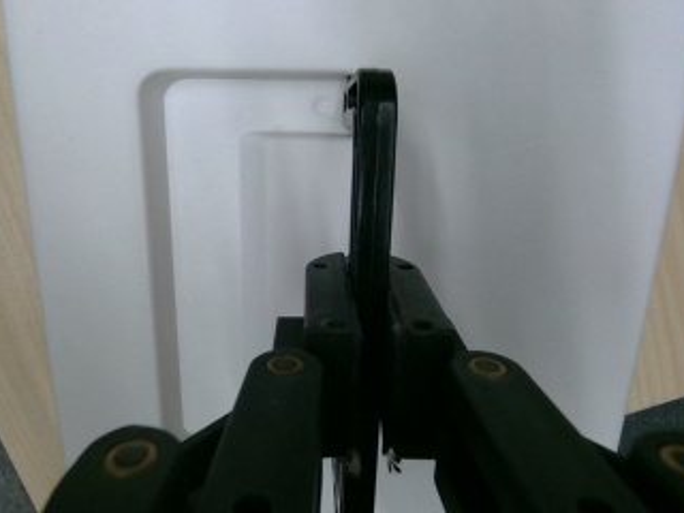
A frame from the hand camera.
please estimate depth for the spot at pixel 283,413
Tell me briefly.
About 0.060 meters from the camera.

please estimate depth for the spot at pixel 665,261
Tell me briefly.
About 0.238 meters from the camera.

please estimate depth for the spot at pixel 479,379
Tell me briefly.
About 0.069 meters from the camera.

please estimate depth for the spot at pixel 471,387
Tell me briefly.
About 0.067 meters from the camera.

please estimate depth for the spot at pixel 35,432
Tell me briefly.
About 0.208 meters from the camera.

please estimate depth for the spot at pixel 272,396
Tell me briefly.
About 0.063 meters from the camera.

